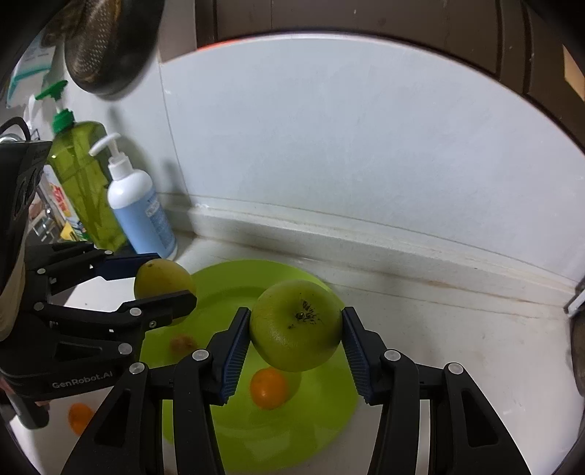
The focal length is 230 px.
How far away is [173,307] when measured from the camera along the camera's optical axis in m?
0.126

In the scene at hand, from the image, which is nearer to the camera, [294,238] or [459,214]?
[459,214]

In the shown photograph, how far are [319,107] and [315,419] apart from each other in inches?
10.24

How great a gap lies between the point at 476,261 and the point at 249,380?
288 mm

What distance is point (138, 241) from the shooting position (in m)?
0.227

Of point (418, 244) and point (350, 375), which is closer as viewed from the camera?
point (350, 375)

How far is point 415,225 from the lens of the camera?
222mm

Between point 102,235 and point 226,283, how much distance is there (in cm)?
18.7

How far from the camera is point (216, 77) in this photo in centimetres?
15.9

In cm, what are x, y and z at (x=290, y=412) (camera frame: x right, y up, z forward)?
(-0.5, -13.5, 15.5)

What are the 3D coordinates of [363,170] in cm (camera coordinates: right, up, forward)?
(6.4, 7.7, 19.8)

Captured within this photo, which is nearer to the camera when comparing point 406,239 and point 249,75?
point 249,75

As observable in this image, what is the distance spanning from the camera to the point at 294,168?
0.712 feet

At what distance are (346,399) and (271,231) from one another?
19.9 cm

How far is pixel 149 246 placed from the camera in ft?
0.778

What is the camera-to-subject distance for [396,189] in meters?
0.200

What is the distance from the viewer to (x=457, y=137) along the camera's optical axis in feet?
0.465

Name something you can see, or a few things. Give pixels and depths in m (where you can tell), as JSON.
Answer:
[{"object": "pale counter", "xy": [457, 344], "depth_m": 0.193}, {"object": "dark mesh strainer", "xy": [106, 44]}, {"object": "tall green bottle", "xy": [86, 183]}, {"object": "lime-green plate", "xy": [329, 412], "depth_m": 0.147}]
